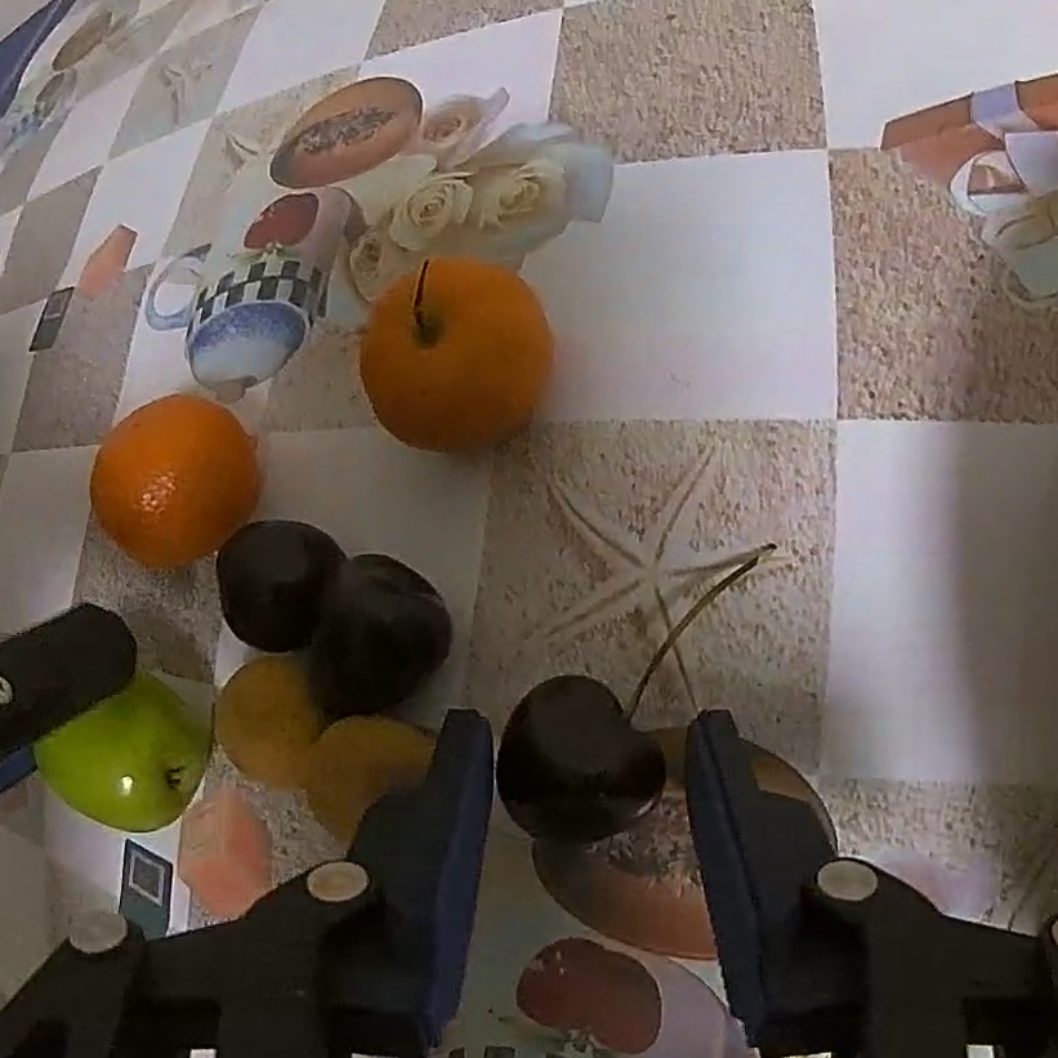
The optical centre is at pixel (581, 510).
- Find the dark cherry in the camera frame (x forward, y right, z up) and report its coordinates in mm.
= (115, 0, -37)
